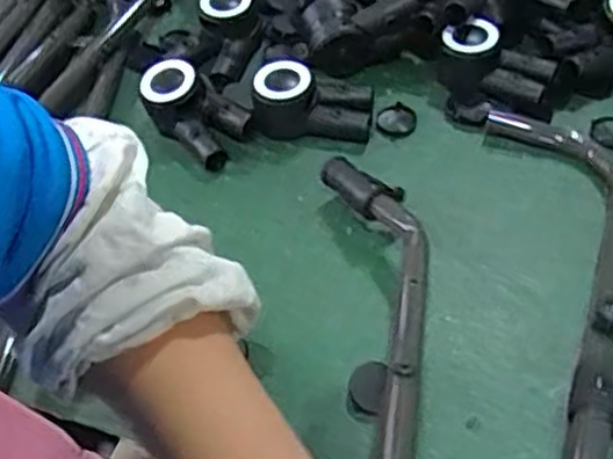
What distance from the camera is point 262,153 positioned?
2.261 feet

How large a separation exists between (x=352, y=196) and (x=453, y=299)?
0.355ft

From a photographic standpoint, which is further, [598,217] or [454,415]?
[598,217]

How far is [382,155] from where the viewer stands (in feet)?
2.27

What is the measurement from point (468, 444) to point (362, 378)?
0.08 metres

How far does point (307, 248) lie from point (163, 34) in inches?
12.22

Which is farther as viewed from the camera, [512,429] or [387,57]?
[387,57]

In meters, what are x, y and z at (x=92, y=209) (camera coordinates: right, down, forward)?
(-0.097, -0.009, 0.366)

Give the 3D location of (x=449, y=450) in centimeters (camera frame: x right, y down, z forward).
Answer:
(9.1, 14.0, 51.3)

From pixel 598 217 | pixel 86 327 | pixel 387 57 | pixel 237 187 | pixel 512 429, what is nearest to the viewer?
pixel 86 327

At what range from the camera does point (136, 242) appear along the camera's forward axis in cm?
35.9

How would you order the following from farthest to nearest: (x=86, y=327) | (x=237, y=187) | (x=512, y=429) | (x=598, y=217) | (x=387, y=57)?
(x=387, y=57) > (x=237, y=187) > (x=598, y=217) > (x=512, y=429) > (x=86, y=327)

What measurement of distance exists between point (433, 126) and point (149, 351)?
1.389 feet

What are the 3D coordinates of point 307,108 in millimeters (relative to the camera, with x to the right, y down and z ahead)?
(1, -103, 683)

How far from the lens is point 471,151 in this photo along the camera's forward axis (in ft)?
2.26

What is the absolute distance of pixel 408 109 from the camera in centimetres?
71.6

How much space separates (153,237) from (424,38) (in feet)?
1.42

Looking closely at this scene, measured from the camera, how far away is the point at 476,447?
0.51 meters

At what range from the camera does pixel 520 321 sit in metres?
0.57

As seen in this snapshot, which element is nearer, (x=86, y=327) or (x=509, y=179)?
(x=86, y=327)

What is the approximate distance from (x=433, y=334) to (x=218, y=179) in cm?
23.4

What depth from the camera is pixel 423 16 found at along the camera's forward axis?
709mm

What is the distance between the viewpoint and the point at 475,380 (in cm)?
54.5
